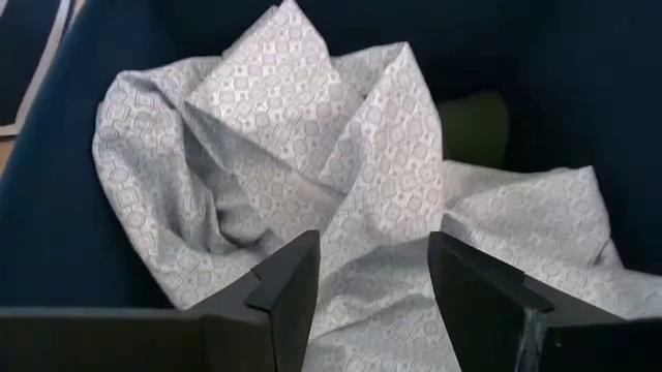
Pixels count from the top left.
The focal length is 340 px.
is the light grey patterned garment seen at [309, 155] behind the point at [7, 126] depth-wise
no
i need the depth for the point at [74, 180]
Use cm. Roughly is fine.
14 centimetres
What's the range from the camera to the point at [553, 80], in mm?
219 millimetres
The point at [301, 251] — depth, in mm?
88 millimetres
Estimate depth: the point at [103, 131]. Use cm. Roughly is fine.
15 centimetres
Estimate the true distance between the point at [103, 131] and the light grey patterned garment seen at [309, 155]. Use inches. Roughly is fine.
4 inches
